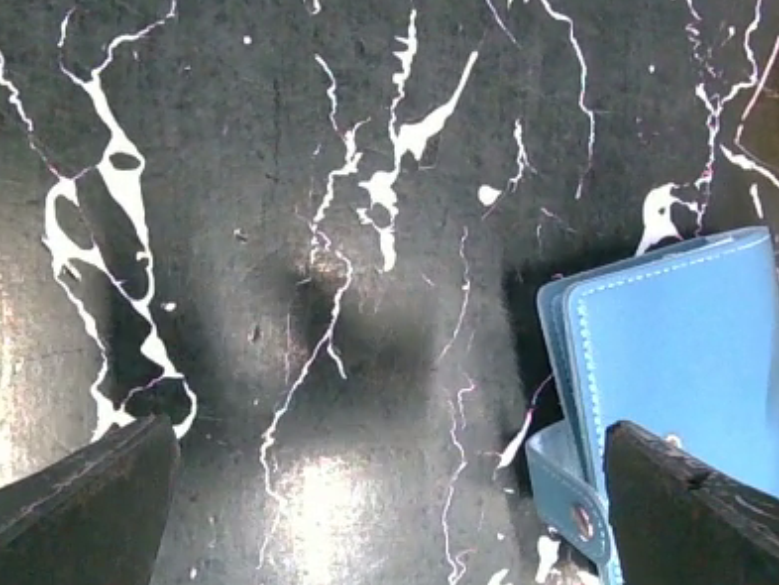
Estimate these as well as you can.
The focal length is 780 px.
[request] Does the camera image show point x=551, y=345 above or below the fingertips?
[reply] Point x=551, y=345 appears above the fingertips in the camera image.
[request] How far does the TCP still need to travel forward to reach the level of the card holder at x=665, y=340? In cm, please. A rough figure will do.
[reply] I'd say 5 cm.
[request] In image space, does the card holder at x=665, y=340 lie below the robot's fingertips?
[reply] No.
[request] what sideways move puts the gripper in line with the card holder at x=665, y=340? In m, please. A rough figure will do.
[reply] Probably 0.07 m to the right.
